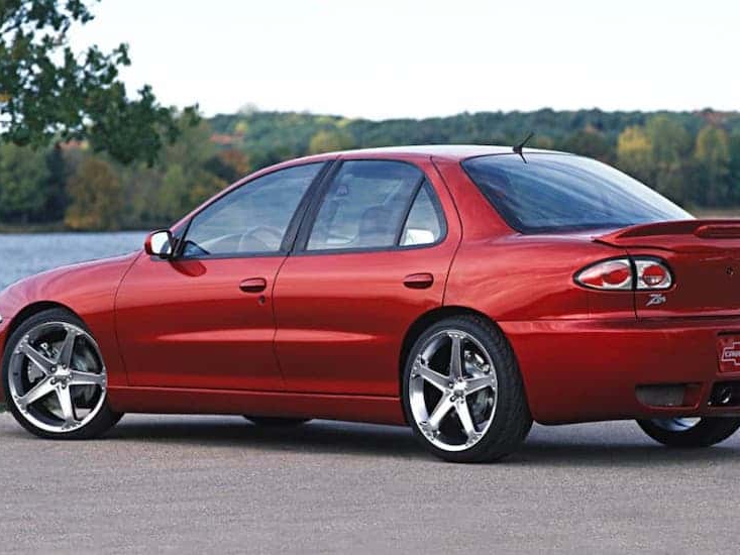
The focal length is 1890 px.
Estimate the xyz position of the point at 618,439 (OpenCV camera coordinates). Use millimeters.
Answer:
(1347, 879, 10255)

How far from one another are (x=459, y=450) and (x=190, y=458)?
55.6 inches

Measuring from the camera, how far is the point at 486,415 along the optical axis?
8.84 metres

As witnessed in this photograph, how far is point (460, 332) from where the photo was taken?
28.8 ft

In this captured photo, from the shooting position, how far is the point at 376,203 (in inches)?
371

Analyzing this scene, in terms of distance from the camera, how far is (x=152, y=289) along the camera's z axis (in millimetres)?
10041

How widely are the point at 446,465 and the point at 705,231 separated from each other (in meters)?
1.61

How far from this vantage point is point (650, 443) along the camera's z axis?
32.9 ft

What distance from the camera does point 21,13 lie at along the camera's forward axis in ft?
76.1

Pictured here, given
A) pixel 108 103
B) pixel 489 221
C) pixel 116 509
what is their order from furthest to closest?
pixel 108 103
pixel 489 221
pixel 116 509

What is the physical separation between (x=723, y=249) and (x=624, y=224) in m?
0.58

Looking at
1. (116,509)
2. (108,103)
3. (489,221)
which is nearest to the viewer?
(116,509)

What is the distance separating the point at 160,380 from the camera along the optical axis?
10.0 meters

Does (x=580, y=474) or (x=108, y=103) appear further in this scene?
(x=108, y=103)

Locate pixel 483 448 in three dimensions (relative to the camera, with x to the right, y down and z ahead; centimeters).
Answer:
(52, 79, 876)

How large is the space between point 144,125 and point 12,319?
42.5 feet

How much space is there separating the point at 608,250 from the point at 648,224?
0.23m

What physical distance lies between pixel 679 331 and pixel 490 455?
3.48 ft

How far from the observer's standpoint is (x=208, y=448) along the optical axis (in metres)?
9.88

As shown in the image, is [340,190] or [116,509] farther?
[340,190]

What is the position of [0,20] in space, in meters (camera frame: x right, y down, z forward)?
(-4.45, -3.10, 22.89)

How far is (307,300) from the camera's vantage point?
369 inches

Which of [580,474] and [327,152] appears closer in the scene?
[580,474]
